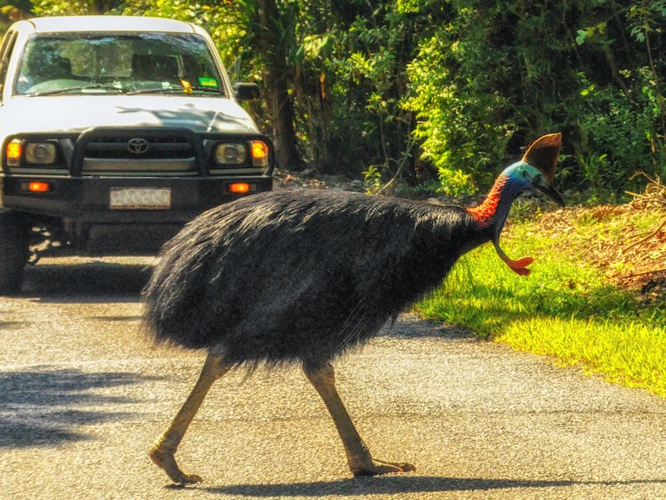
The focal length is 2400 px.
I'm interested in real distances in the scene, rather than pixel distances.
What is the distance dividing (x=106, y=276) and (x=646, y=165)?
17.3 ft

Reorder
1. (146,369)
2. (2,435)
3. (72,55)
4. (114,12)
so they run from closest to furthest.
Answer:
(2,435) → (146,369) → (72,55) → (114,12)

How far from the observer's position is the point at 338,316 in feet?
29.1

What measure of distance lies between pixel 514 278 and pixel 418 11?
303 inches

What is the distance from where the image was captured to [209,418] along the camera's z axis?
1079 cm

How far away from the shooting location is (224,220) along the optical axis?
915 cm

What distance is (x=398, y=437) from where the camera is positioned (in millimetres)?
10195

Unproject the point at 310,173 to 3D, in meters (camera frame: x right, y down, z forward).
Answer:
(-0.30, -1.00, 31.62)

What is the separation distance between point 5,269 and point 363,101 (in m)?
12.4

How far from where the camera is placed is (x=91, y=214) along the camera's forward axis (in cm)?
1708

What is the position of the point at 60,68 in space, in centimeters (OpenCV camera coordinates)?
(-219, -145, 1931)

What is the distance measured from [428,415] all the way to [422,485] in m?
1.97

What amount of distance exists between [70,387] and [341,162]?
19.9 metres

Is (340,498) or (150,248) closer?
(340,498)

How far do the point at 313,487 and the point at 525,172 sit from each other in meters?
1.47

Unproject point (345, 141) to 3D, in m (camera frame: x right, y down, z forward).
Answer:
(0.17, -1.42, 31.44)

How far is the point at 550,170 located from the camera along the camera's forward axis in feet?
30.4

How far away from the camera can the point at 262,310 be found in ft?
29.1

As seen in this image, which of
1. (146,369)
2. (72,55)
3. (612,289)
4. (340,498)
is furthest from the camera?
(72,55)

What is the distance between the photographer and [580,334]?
13.9 m

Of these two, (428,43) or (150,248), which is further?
(428,43)

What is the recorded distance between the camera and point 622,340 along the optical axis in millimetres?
13477

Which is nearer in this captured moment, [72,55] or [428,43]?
[72,55]
